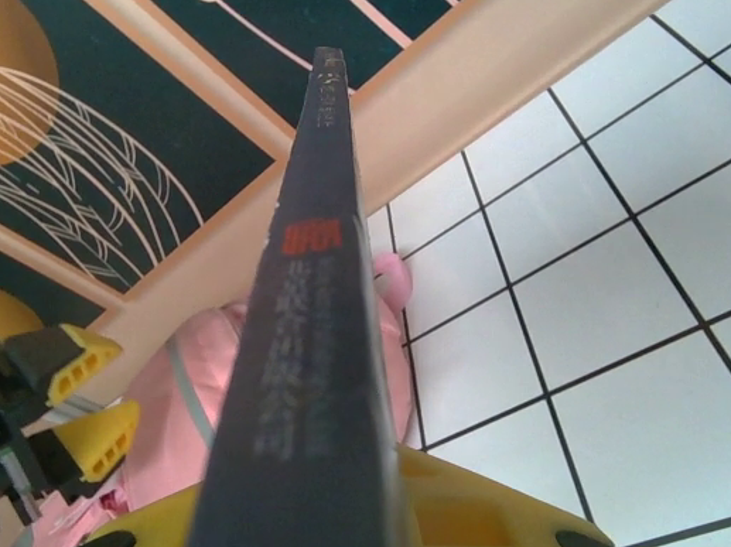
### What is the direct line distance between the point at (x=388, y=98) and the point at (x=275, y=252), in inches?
Around 21.0 inches.

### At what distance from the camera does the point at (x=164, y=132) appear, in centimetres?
Close to 58.3 centimetres.

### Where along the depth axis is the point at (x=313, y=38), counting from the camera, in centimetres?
52.7 centimetres from the camera.

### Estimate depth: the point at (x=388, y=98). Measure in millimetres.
It's about 574 millimetres away.

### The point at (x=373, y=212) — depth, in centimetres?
64.2 centimetres or so.

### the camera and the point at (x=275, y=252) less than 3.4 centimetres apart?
Nope

